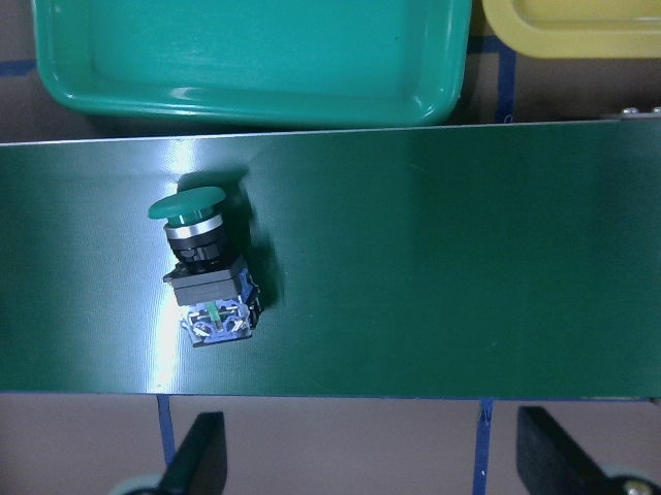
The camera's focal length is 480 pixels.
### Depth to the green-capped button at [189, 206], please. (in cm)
Approximately 22.6 cm

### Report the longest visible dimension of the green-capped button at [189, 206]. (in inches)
Approximately 1.4 in

